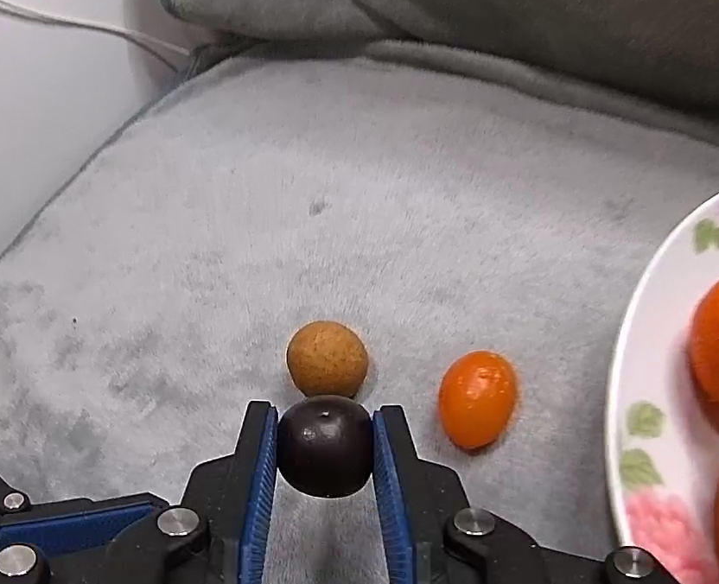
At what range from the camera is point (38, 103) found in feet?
1.06

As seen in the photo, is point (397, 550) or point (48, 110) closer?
point (397, 550)

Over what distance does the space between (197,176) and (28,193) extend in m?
0.16

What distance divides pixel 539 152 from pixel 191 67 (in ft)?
0.95

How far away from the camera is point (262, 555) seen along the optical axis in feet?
0.27

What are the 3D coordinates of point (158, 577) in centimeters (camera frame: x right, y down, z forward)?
(-2.8, 4.1, 6.4)

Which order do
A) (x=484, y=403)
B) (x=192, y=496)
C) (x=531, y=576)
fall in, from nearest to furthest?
(x=531, y=576)
(x=192, y=496)
(x=484, y=403)

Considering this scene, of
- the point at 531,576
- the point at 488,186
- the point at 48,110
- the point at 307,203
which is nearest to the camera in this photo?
the point at 531,576

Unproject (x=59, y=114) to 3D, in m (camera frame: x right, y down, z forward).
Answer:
(-0.224, -0.135, 0.339)

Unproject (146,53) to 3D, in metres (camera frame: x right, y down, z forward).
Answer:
(-0.169, -0.193, 0.374)

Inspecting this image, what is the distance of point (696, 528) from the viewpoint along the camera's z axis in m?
0.10

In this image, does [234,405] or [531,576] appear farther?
[234,405]

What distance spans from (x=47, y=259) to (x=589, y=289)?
0.997 ft

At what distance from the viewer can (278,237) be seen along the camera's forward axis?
0.24 meters

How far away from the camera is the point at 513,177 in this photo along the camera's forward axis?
8.58 inches

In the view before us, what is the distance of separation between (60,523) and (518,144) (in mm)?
230

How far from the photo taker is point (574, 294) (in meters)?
0.17

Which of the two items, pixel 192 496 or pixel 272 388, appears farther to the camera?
pixel 272 388

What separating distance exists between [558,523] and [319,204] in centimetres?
17.2

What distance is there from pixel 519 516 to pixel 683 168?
157 millimetres

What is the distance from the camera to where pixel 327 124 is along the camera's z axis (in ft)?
0.93

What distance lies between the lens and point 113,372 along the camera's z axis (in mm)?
217

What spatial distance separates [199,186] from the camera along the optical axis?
0.29 m
